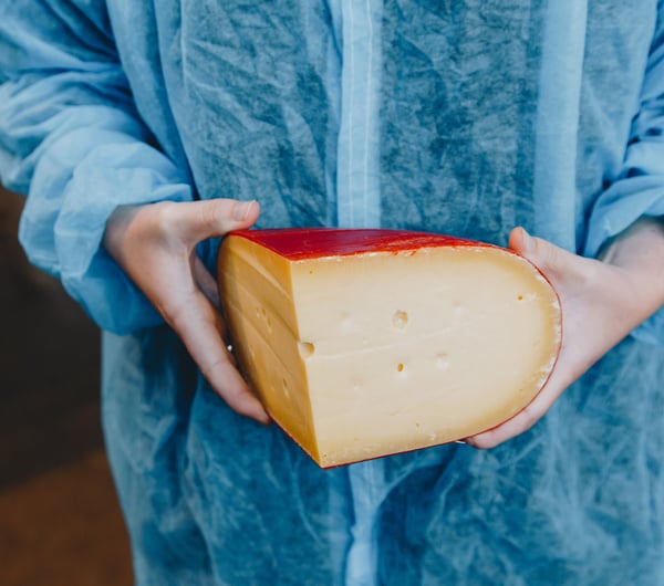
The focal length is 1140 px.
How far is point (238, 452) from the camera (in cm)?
87.9
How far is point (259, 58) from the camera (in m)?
0.81
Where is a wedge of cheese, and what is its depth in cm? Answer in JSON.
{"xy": [384, 335], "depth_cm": 75.4}
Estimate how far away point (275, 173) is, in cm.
83.1
